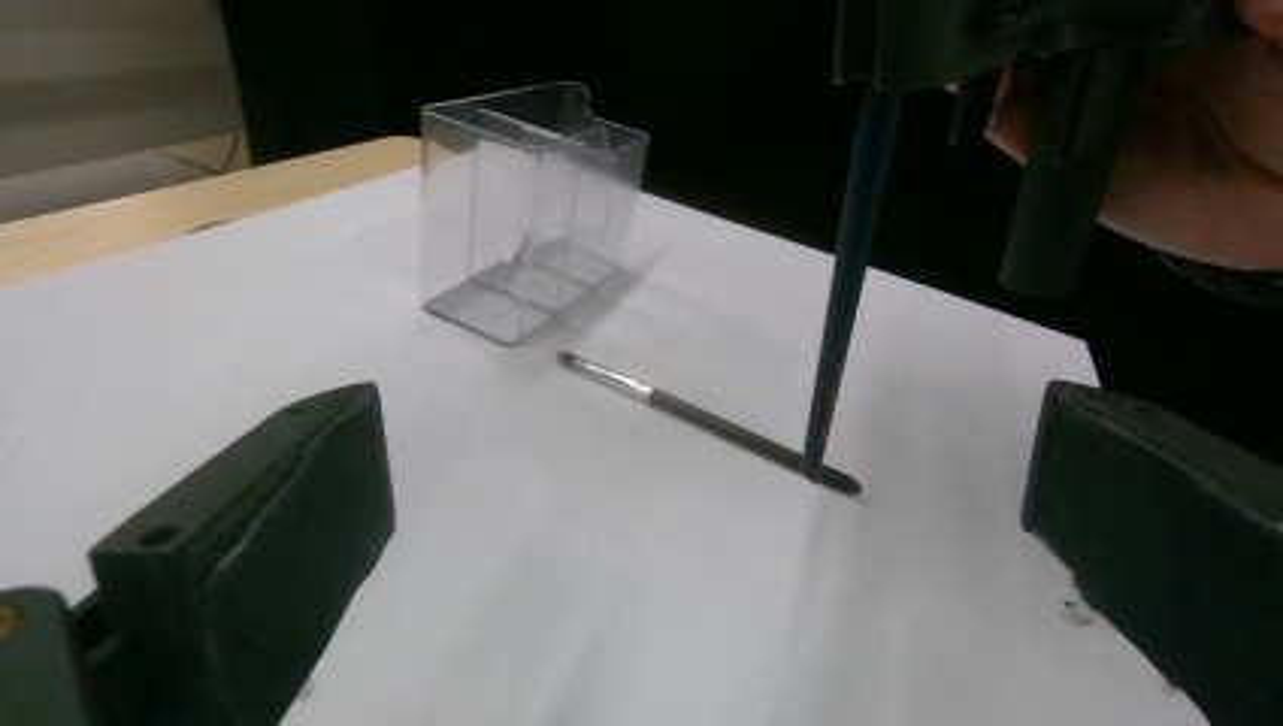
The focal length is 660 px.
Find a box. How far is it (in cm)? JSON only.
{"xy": [531, 204], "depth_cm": 28.4}
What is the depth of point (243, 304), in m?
0.309
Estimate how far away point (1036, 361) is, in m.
0.423
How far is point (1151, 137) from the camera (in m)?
0.201
